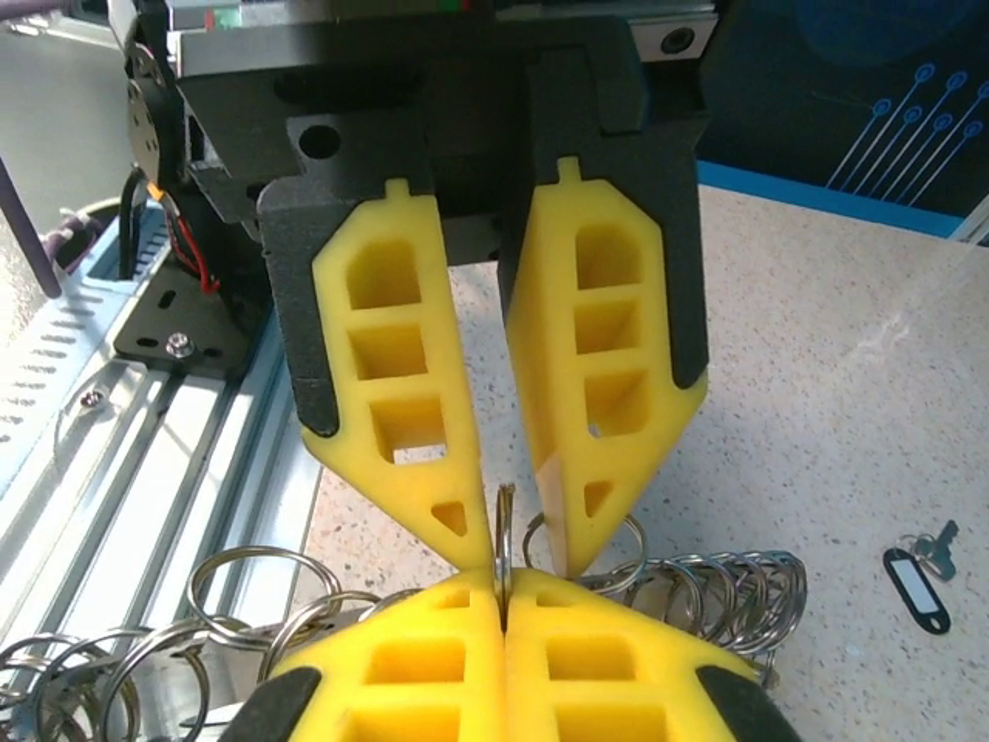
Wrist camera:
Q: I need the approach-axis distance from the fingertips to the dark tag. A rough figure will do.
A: 19 cm.
